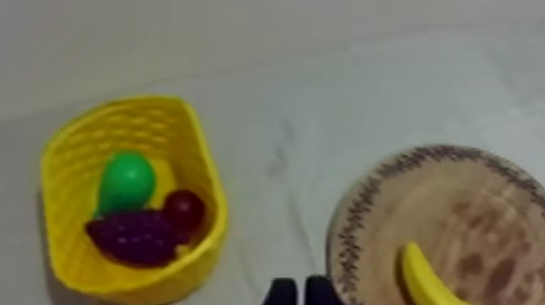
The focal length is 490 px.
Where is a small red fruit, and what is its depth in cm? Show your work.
Location: (183, 212)
Edges: (171, 193), (200, 229)
Size in the image = √((200 - 171)² + (229 - 193)²) = 46 px
Actual size ≈ 5.4 cm
Depth = focal length · actual size / size in the image = 490 · 5.4 / 46 = 57.5 cm
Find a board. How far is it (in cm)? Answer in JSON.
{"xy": [499, 219], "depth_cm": 55.7}
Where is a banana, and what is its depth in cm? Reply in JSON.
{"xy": [447, 300], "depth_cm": 48.6}
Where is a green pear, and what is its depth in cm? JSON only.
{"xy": [125, 183], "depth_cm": 55.2}
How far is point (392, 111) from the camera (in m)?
0.68
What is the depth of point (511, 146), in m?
0.63
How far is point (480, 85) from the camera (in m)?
0.71
